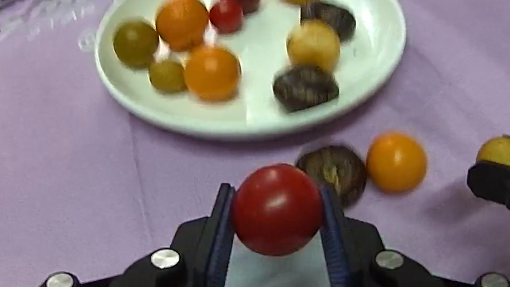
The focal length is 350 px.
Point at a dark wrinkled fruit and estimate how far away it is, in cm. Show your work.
Position in the image: (332, 172)
Edge pixels: (316, 149), (363, 191)
Size in pixels = sqrt((363 - 316)^2 + (191 - 149)^2) = 63 px
Real size ≈ 3.6 cm
Depth = focal length * real size / size in pixels = 350 * 3.6 / 63 = 20.0 cm
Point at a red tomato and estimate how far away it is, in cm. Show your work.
Position in the image: (277, 210)
Edge pixels: (232, 209), (322, 209)
Size in pixels = 322 - 232 = 90 px
Real size ≈ 2.8 cm
Depth = focal length * real size / size in pixels = 350 * 2.8 / 90 = 10.9 cm
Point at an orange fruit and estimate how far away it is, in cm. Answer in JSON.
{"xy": [397, 161], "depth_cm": 18.4}
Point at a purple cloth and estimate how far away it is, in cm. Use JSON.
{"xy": [477, 60], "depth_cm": 27.0}
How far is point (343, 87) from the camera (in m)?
0.25
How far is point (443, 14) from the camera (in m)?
0.31
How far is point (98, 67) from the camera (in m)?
0.24
